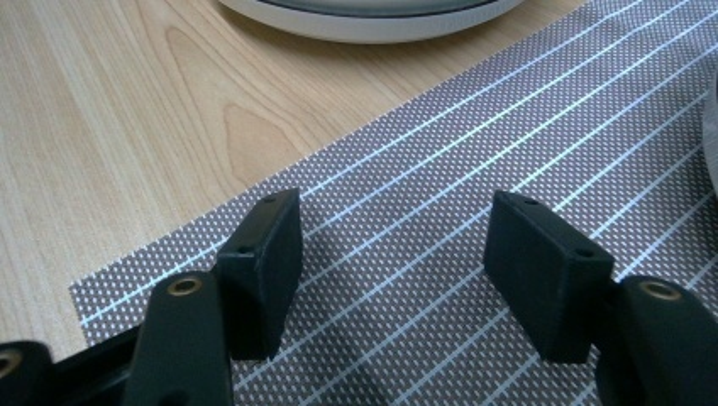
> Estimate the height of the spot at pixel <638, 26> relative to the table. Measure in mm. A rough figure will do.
It's 0 millimeters up.
